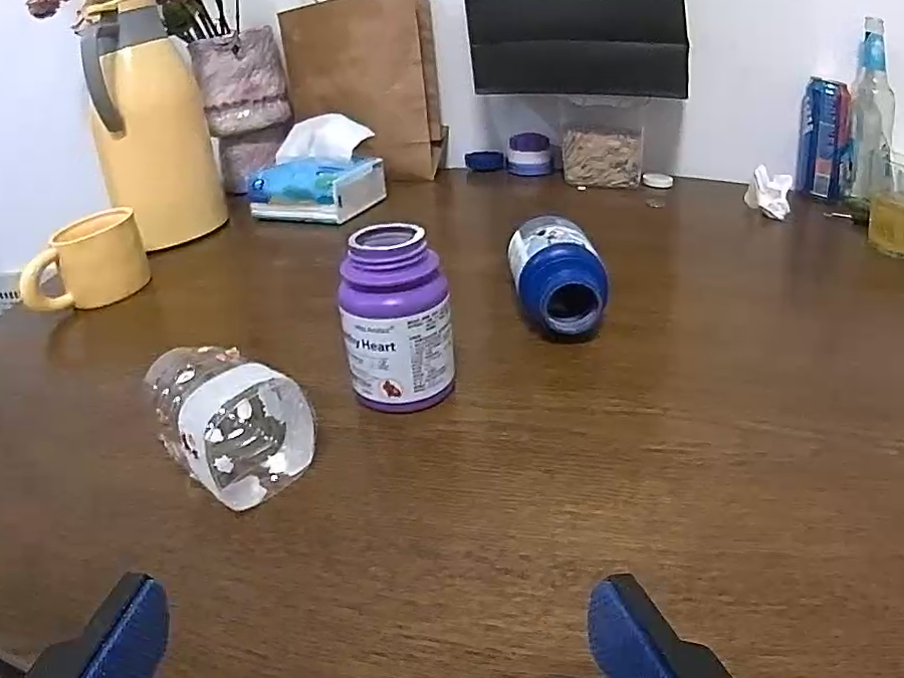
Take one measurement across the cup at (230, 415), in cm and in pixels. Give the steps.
True span ~ 9.8 cm
Edge pixels: (169, 350), (292, 481)
Apparent span = sqrt((292 - 169)**2 + (481 - 350)**2) = 180 px
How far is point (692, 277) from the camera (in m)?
0.47
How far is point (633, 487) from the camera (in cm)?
28.9
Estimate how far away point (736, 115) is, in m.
0.65
